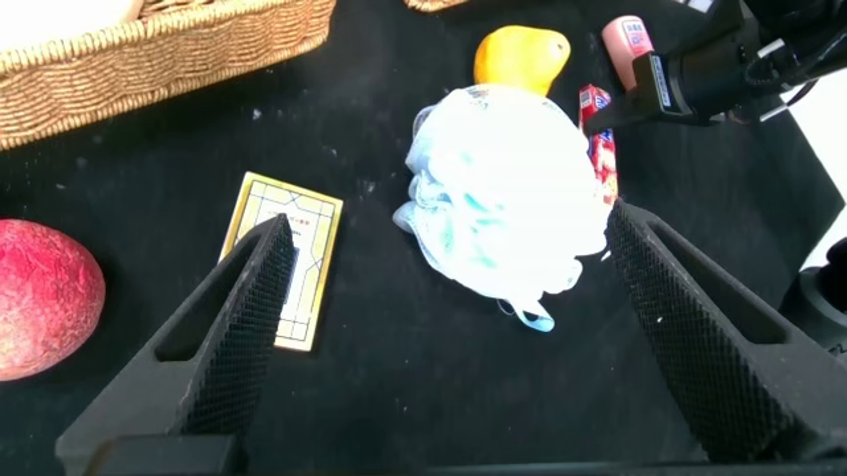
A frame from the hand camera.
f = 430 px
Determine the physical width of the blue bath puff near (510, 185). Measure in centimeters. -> 15.0 cm
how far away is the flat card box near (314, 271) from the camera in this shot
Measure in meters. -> 0.264 m
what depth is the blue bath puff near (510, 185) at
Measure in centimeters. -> 24.9 cm
